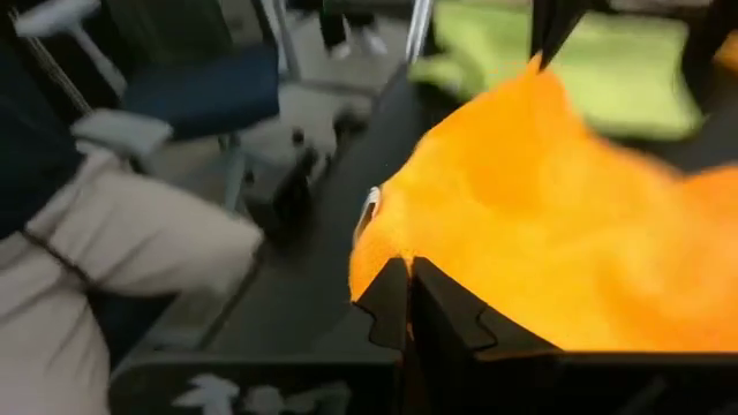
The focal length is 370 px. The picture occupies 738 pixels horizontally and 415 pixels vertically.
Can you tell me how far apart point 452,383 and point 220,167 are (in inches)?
65.25

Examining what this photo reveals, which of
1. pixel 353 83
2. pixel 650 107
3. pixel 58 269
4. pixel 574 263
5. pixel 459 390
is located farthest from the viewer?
pixel 353 83

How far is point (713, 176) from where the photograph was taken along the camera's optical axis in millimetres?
275

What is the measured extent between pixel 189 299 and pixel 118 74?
951 millimetres

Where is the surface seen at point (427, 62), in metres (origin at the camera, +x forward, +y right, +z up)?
(0.476, 0.073, 0.188)

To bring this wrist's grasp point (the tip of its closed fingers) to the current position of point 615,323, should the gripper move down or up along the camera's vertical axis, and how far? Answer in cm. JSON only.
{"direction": "down", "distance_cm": 4.8}

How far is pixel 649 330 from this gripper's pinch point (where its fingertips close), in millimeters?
187

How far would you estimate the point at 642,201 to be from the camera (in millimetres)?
267

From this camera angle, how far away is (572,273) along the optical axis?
0.236 m

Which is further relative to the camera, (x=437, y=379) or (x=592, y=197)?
(x=592, y=197)

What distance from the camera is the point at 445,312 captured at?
7.1cm

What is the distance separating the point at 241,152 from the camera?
156.3 cm

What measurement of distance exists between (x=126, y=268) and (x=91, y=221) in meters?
0.107

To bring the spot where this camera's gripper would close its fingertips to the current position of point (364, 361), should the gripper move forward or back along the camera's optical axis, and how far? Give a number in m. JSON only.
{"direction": "back", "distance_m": 0.075}

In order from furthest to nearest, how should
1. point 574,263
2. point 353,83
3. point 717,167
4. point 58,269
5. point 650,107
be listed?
1. point 353,83
2. point 58,269
3. point 650,107
4. point 717,167
5. point 574,263

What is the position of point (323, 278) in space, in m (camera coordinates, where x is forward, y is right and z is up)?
(0.273, -0.034, -0.050)

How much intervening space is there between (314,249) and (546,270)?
16.6 centimetres

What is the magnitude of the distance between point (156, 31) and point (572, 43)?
56.14 inches

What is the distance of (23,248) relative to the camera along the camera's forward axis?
0.626 metres

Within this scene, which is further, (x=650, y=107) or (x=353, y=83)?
(x=353, y=83)

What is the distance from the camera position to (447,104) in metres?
0.405

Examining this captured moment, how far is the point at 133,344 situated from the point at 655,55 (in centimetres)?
87.7

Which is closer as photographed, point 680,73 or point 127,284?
point 680,73

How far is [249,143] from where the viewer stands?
5.636 ft

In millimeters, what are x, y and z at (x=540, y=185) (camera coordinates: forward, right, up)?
(270, 124, 18)

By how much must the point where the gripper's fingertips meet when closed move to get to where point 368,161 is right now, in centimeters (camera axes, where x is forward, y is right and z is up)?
(24.5, -1.3, 6.4)

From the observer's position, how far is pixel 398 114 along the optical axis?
402mm
